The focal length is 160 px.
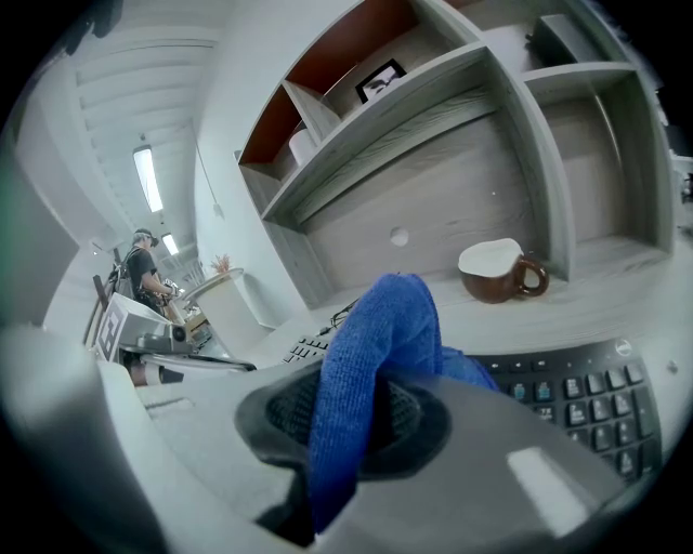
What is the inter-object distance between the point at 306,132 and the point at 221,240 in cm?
166.6

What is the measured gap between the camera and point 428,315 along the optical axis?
0.101 m

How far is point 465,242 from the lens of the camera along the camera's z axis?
1.008 ft

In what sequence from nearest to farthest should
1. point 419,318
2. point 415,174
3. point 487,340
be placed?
point 419,318, point 487,340, point 415,174

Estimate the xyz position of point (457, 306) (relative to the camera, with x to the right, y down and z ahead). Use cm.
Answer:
(17.1, 4.8, 22.5)

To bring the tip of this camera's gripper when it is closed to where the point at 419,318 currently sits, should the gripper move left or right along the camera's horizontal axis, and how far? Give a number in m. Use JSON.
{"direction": "right", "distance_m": 0.053}

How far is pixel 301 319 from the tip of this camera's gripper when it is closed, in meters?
0.415

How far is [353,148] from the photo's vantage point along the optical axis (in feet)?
0.962

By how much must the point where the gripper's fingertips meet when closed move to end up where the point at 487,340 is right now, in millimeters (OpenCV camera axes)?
(166, 21, 39)

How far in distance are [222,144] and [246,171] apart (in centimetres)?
78.7

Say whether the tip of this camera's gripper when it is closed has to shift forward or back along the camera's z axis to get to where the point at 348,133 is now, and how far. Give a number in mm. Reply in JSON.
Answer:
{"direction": "forward", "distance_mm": 124}

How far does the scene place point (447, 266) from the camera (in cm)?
35.1

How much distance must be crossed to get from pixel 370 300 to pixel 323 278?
1.663 feet

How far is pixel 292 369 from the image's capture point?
8.3 cm

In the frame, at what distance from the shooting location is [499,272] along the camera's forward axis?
0.159m

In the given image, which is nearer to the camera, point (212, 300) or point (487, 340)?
point (487, 340)

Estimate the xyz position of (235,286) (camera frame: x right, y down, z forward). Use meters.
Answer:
(-0.786, 0.072, 1.006)

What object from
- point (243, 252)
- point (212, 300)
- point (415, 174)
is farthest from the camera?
point (243, 252)

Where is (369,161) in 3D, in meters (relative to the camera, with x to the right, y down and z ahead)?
(0.049, -0.259, 0.324)

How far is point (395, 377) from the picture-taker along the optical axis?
77 mm

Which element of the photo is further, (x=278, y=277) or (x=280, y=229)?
(x=278, y=277)

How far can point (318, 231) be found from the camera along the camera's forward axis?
1.744ft

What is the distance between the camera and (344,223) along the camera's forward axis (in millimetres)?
464

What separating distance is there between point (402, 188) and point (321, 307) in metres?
0.404

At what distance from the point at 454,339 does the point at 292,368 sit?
0.188m

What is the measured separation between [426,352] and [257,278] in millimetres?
1358
